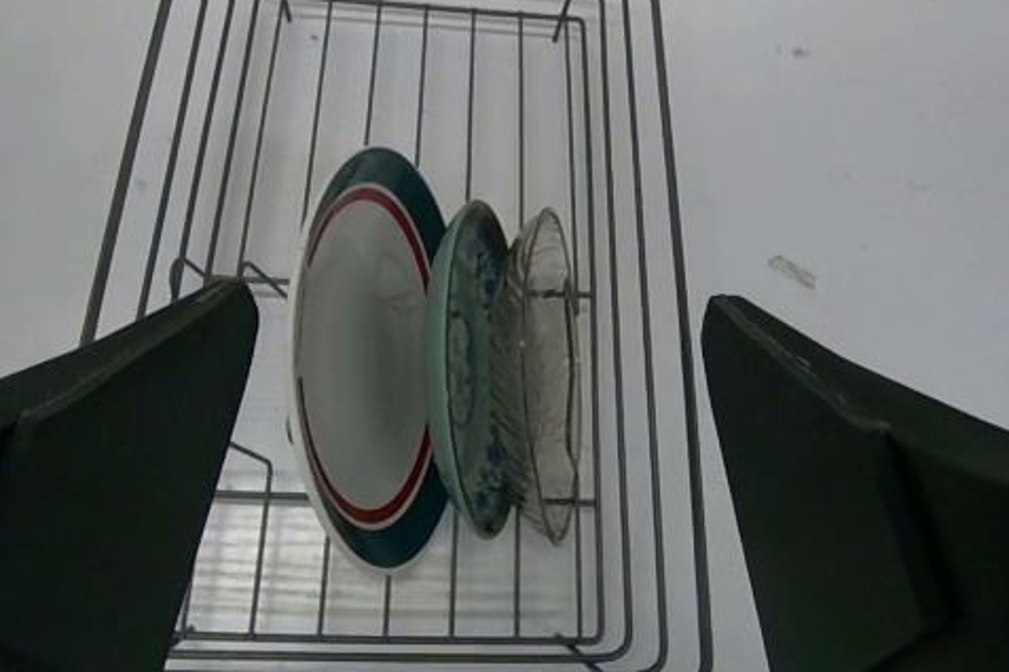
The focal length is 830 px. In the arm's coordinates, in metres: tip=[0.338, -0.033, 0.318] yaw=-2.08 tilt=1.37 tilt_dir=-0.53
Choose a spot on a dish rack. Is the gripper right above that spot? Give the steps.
Dish rack: pixel (453, 20)
Going straight down, the gripper lands at: (418, 511)
Error right in the picture ≈ 0.006 m
Error up in the picture ≈ 0.316 m
Picture right, in the arm's axes = (cos(yaw), sin(yaw)) = (cos(-2.08), sin(-2.08)) = (-0.487, -0.873)
Picture up, in the arm's axes = (-sin(yaw), cos(yaw)) = (0.873, -0.487)
Move = error right * picture right + error up * picture up = 0.006 * (-0.487, -0.873) + 0.316 * (0.873, -0.487) = (0.273, -0.159) m
Target = tip + move = (0.338, -0.033) + (0.273, -0.159) = (0.611, -0.192) m
Length of the move = sqrt(0.273^2 + (-0.159)^2) = 0.316 m
Lined up (within 0.02 m)? 0.316 >= 0.02, so no
